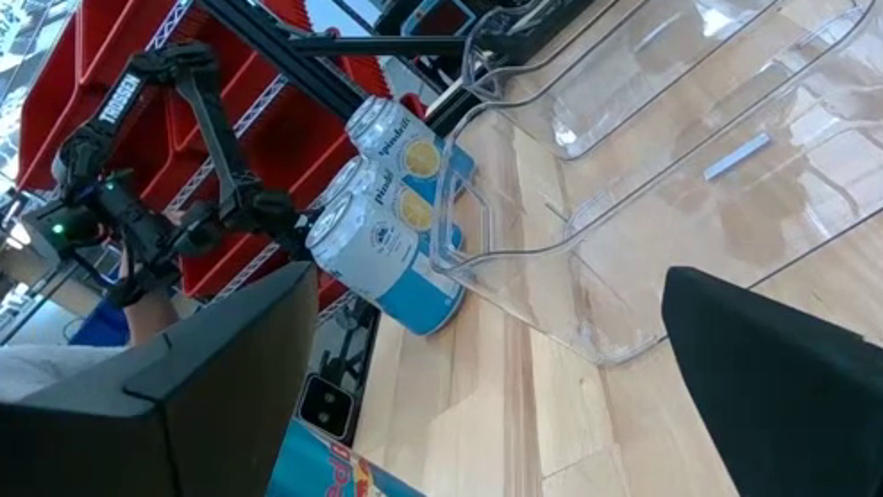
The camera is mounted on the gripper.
the blue-tabbed soda can at pixel (367, 249) lateral side relative to the gripper: left
TCP advance needed to reach the blue-tabbed soda can at pixel (367, 249): 28.5 cm
